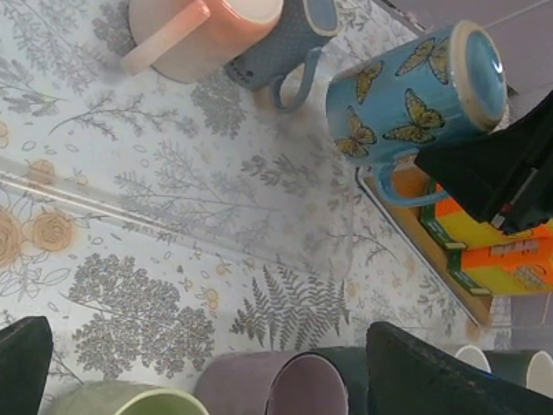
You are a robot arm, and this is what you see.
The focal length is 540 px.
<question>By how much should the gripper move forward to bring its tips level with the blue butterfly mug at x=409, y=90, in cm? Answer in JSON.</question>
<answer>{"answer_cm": 26.8}</answer>
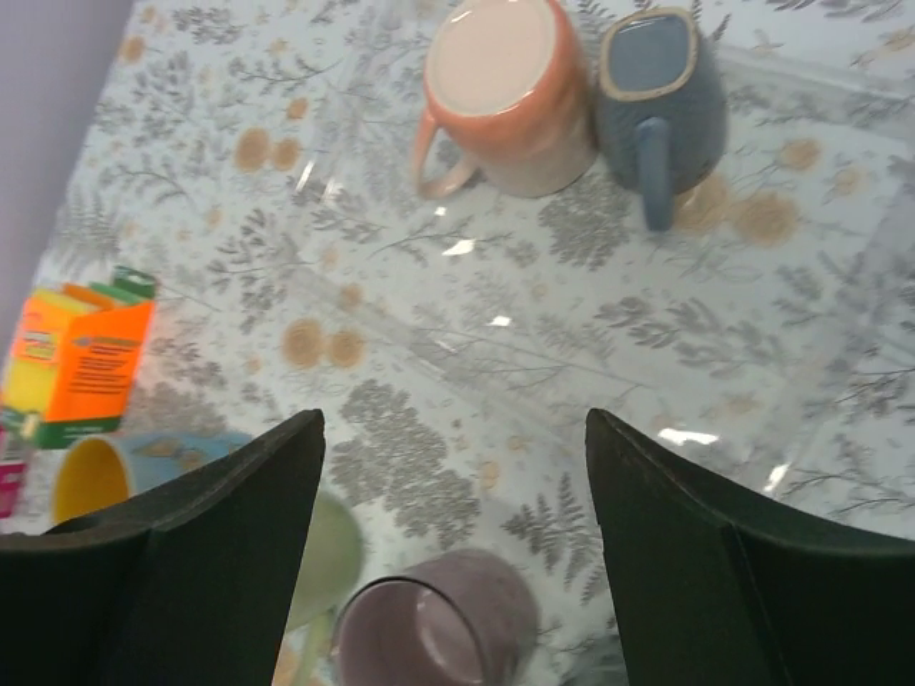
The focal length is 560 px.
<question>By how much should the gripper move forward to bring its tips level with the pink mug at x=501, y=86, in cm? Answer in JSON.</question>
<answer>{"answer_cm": 19.8}</answer>
